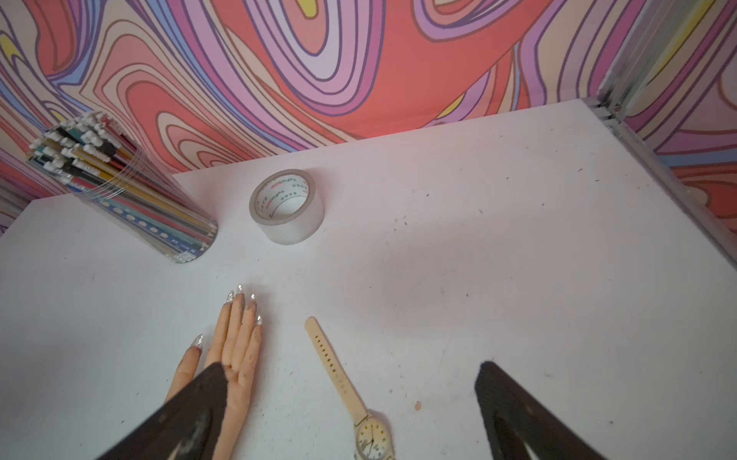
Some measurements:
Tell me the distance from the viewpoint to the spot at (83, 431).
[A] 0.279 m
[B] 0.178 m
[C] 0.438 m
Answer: A
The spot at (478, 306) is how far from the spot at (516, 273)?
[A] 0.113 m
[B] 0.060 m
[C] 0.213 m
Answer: B
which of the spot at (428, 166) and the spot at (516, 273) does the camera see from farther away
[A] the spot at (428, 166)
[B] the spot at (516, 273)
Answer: A
